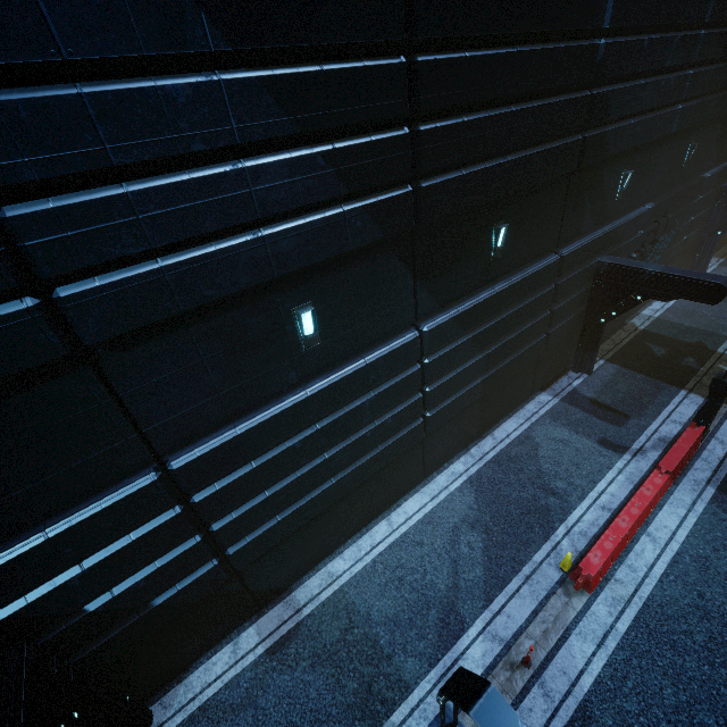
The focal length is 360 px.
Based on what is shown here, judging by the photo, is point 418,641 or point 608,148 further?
point 608,148

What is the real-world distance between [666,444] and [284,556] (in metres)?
12.6

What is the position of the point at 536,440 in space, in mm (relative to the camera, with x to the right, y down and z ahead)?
(6169, 2731, 12945)

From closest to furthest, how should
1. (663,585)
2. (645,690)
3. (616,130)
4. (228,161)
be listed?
1. (228,161)
2. (645,690)
3. (663,585)
4. (616,130)

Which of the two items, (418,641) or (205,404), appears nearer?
(205,404)

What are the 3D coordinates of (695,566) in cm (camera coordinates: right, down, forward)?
(833, 509, 912)

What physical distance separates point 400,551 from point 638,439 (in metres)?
9.05

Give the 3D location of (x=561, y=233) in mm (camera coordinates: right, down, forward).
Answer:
(6067, -3981, 11125)

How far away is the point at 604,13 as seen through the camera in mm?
8062

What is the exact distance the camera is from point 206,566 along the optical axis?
7.56 meters

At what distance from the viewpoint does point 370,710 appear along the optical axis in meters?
7.72

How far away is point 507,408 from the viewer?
13.8 meters

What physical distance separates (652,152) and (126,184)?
16.2 metres

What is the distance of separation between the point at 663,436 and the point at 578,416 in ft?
8.36

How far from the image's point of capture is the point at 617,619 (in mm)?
8438

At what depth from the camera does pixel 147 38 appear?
154 inches

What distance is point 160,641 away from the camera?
7.84 meters

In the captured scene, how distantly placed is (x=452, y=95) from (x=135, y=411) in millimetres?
7608

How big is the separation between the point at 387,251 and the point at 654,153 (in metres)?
12.3

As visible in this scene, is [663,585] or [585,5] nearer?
[585,5]

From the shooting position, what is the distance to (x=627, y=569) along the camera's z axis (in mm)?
9258

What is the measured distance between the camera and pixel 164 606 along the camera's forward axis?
7227mm

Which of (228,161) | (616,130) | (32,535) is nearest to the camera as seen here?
(228,161)
